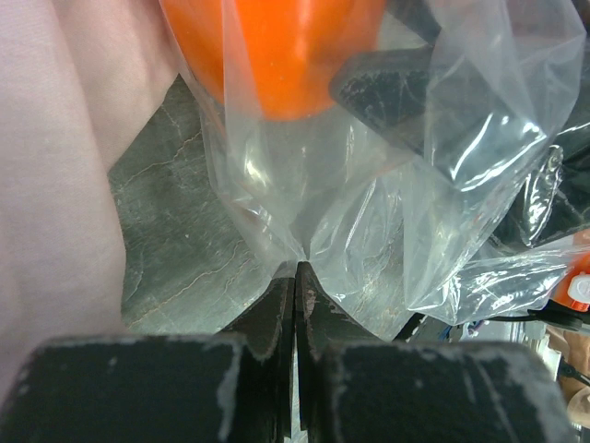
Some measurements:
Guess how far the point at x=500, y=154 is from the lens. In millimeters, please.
Roughly 101 millimeters
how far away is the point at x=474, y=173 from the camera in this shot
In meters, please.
Roughly 0.106 meters
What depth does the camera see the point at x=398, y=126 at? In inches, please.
Roughly 4.0 inches
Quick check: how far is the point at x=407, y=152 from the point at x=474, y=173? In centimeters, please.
Roughly 2.1 centimeters
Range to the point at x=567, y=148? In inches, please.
Roughly 3.9 inches
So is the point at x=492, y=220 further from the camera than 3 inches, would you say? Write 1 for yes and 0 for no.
1
